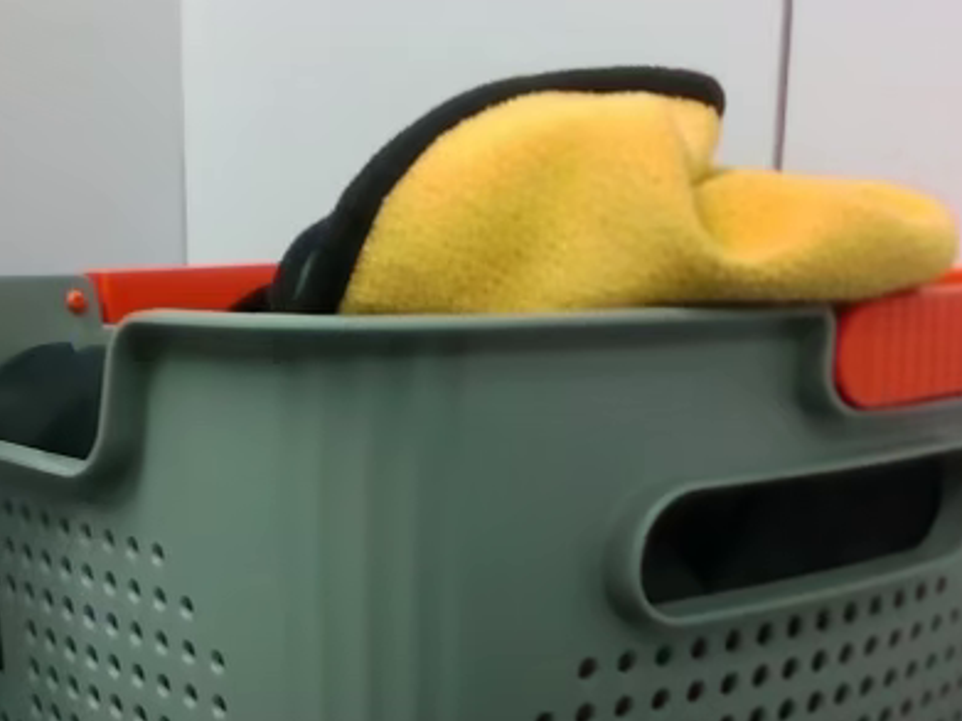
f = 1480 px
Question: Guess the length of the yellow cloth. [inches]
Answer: approx. 4.4 inches

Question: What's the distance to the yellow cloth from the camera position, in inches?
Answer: approx. 11.7 inches

